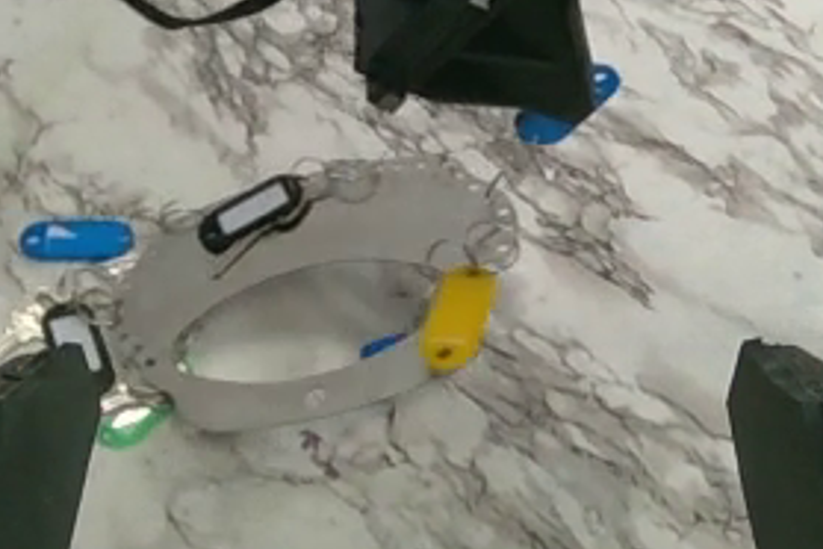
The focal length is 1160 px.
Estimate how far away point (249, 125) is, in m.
0.574
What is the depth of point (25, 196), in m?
0.523
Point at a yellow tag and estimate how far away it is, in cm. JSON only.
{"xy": [464, 290], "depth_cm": 43.5}
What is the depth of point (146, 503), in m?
0.428
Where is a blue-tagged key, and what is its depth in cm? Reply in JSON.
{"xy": [72, 243], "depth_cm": 49.7}
